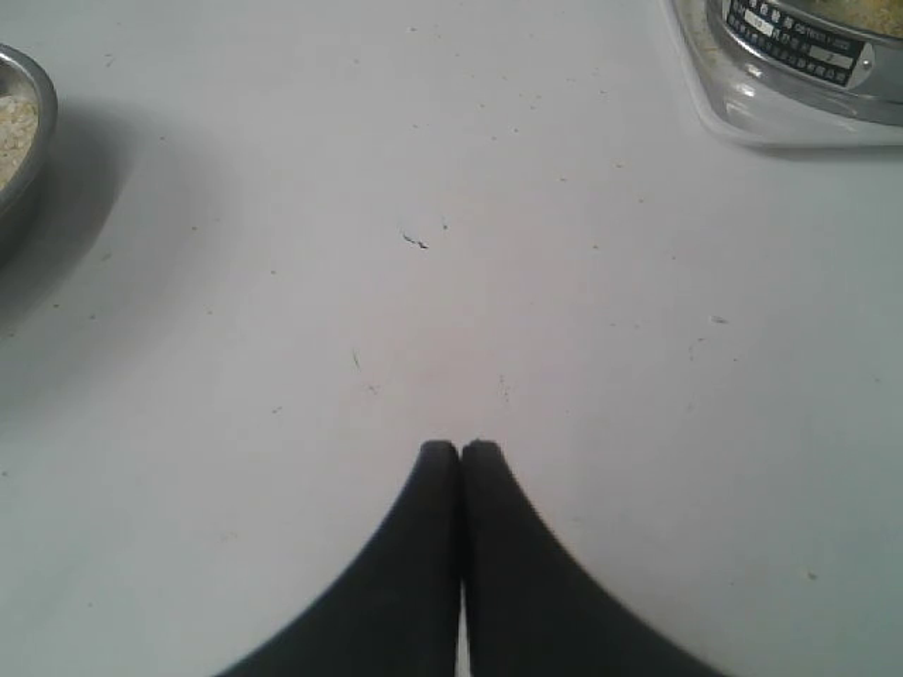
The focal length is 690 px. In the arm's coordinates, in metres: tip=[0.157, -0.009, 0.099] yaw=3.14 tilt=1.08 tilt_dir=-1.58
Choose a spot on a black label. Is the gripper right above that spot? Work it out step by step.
Black label: pixel (807, 48)
Spot straight below the gripper: (452, 664)
Offset right in the picture ≈ 0.177 m
Offset up in the picture ≈ 0.272 m
Picture right, in the arm's axes = (cos(yaw), sin(yaw)) = (cos(3.14), sin(3.14)) = (-1.000, 0.002)
Picture up, in the arm's axes = (-sin(yaw), cos(yaw)) = (-0.002, -1.000)
Move = offset right * picture right + offset up * picture up = 0.177 * (-1.000, 0.002) + 0.272 * (-0.002, -1.000) = (-0.178, -0.272) m
Target = tip + move = (0.157, -0.009) + (-0.178, -0.272) = (-0.021, -0.281) m
Length of the move = sqrt((-0.178)^2 + (-0.272)^2) = 0.325 m
Lined up (within 0.02 m)? 0.325 >= 0.02, so no
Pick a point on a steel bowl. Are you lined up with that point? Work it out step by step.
Steel bowl: pixel (23, 78)
Spot straight below the gripper: (452, 664)
Offset right in the picture ≈ -0.218 m
Offset up in the picture ≈ 0.268 m
Picture right, in the arm's axes = (cos(yaw), sin(yaw)) = (cos(3.14), sin(3.14)) = (-1.000, 0.002)
Picture up, in the arm's axes = (-sin(yaw), cos(yaw)) = (-0.002, -1.000)
Move = offset right * picture right + offset up * picture up = -0.218 * (-1.000, 0.002) + 0.268 * (-0.002, -1.000) = (0.217, -0.268) m
Target = tip + move = (0.157, -0.009) + (0.217, -0.268) = (0.374, -0.277) m
Length of the move = sqrt(0.217^2 + (-0.268)^2) = 0.345 m
Lined up (within 0.02 m)? 0.345 >= 0.02, so no
